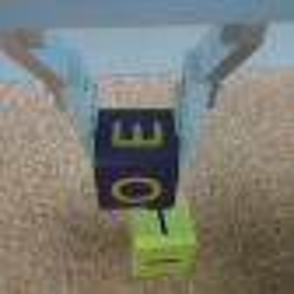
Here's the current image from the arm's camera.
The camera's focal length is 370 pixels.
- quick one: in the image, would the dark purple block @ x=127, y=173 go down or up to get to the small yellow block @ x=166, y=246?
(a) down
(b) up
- a
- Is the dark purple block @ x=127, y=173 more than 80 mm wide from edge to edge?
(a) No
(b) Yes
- a
